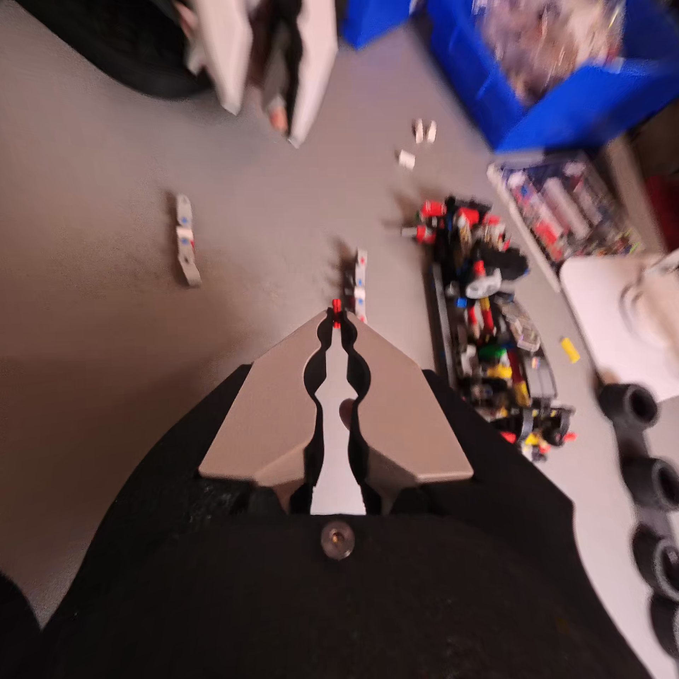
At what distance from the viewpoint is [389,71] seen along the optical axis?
33.8 centimetres

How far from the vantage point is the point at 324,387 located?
8.07 inches

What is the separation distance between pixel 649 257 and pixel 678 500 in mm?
303

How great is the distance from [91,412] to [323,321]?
0.147m

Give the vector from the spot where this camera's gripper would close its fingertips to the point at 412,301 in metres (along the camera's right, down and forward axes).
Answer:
(0.064, -0.019, 0.098)

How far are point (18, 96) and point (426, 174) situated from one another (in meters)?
0.336

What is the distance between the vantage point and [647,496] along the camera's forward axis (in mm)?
244

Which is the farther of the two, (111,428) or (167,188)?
(167,188)

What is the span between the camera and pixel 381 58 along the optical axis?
34.1 cm

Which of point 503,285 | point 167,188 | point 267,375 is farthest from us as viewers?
point 503,285

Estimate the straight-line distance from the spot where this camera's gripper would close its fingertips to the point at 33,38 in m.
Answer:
0.327

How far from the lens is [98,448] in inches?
6.18

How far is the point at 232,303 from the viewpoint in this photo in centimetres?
20.3

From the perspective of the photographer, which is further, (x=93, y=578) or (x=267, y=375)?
(x=267, y=375)

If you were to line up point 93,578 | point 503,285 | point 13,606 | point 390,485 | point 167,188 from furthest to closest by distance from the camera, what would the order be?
1. point 503,285
2. point 167,188
3. point 13,606
4. point 390,485
5. point 93,578

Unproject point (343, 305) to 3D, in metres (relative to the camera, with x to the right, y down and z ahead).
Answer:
(0.003, -0.027, 0.229)

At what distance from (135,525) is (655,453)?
1.396 feet

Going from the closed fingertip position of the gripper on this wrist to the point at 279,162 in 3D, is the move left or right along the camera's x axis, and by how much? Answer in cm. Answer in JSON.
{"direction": "left", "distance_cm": 5.3}

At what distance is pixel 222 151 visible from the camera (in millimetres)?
238

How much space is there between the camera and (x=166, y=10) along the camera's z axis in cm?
20.7

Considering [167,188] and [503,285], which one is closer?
[167,188]

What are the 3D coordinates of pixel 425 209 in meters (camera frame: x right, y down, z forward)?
(0.076, -0.115, 0.251)

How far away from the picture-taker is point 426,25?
0.392 m

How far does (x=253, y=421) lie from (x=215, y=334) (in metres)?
0.135

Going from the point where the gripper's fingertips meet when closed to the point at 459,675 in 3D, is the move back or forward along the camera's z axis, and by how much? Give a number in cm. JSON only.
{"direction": "back", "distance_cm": 11.6}

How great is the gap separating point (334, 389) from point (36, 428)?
16.7 cm

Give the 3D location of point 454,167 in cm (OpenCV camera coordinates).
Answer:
(12.9, -19.4, 32.1)
